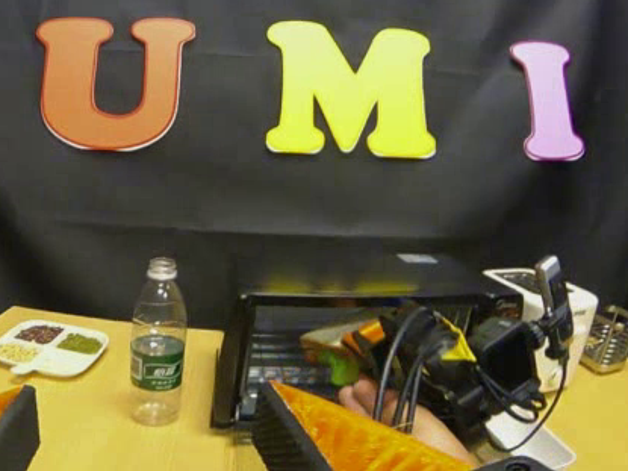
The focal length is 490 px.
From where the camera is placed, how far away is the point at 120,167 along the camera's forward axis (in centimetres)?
83.4

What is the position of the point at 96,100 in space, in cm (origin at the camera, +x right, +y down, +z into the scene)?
(-40.0, -28.7, 80.4)

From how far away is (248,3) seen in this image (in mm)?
861

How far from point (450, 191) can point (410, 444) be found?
0.934 meters

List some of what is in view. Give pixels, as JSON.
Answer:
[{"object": "oven", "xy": [277, 347]}]

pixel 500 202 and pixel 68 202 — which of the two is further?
pixel 500 202

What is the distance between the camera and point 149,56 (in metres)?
0.822

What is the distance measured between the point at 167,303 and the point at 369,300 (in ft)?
0.673

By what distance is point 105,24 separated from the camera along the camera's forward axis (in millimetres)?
785

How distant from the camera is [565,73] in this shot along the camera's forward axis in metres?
0.963

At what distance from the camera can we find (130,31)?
80.4cm

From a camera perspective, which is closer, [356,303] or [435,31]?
[356,303]

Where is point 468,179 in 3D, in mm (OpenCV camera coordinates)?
(337, -123, 998)

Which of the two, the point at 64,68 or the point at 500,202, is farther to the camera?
the point at 500,202

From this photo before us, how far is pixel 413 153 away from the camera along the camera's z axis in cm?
98.0

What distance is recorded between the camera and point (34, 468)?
1.180 ft

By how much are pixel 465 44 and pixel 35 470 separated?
1.128 meters

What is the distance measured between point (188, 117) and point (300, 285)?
0.522 metres
